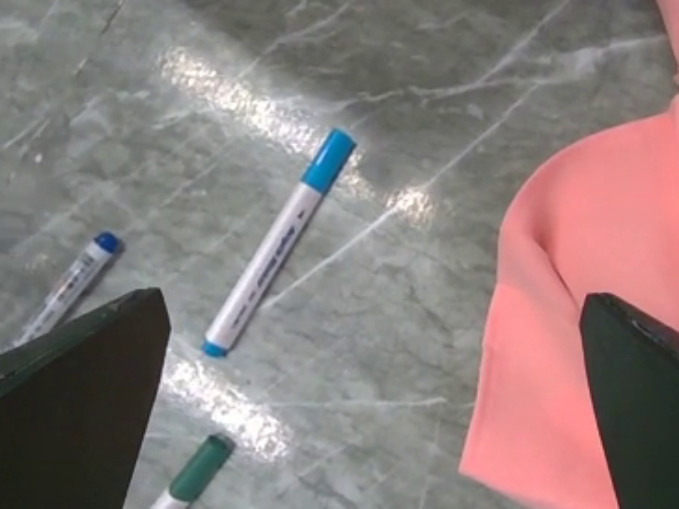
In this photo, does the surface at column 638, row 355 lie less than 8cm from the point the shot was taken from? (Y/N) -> N
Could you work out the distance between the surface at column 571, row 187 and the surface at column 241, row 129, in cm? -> ~16.5cm
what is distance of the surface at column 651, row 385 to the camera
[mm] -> ~107mm
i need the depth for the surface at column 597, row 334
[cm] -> ~13.6cm
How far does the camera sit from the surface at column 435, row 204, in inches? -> ~13.4in
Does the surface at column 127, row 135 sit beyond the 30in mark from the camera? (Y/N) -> N
